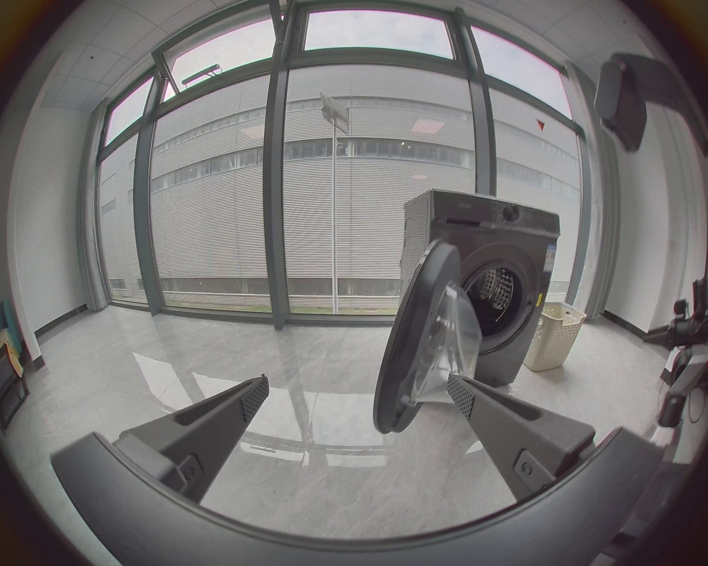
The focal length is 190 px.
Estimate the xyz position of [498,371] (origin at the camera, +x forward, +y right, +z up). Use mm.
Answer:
(700, 665, -411)

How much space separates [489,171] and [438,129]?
0.46m

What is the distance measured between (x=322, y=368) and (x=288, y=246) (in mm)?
860

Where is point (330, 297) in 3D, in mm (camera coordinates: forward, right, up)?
(1435, -178, -112)

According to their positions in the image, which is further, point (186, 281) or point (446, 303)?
point (186, 281)

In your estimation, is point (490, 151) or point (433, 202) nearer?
point (433, 202)

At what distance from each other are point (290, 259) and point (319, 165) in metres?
0.69

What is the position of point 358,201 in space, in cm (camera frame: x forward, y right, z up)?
(123.0, 3.2, 54.5)

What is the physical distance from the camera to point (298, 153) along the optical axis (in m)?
1.14

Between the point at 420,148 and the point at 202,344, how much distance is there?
2.00 m

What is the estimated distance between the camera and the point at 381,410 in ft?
0.83

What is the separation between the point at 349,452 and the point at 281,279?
3.665 feet

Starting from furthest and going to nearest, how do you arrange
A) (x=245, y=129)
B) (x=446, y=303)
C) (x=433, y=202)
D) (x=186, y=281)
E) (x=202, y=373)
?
(x=186, y=281) → (x=245, y=129) → (x=202, y=373) → (x=433, y=202) → (x=446, y=303)

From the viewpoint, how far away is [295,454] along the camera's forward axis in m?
0.50

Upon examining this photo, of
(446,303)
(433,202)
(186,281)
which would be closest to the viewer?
(446,303)

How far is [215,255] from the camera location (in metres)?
1.34

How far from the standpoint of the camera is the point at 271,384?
81.4 cm

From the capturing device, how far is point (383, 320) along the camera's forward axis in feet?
4.60

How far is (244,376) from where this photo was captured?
0.85 m

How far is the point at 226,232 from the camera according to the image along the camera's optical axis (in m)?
1.28

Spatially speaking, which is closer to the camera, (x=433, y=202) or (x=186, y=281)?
(x=433, y=202)

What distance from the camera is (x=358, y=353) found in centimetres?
109.2

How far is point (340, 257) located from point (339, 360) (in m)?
0.69
